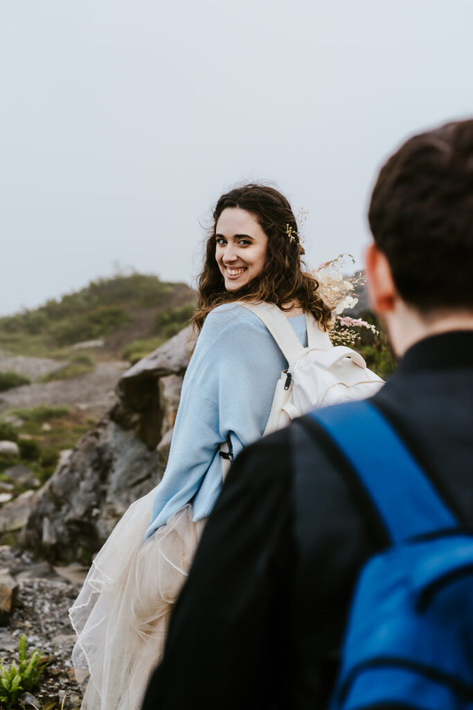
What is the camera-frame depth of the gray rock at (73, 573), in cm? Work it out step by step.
Opposite edges: (53, 567), (85, 577)
Real size across the view ≈ 32.9 cm
Size in pixels = √((85 - 53)² + (577 - 567)²) = 34 px
Focal length ≈ 600 px
Distance = focal length · real size / size in pixels = 600 · 32.9 / 34 = 580.6 cm
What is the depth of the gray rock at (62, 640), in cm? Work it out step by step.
Opposite edges: (51, 641), (75, 640)
Real size across the view ≈ 17.5 cm
Size in pixels = √((75 - 51)² + (641 - 640)²) = 24 px
Distance = focal length · real size / size in pixels = 600 · 17.5 / 24 = 437.5 cm
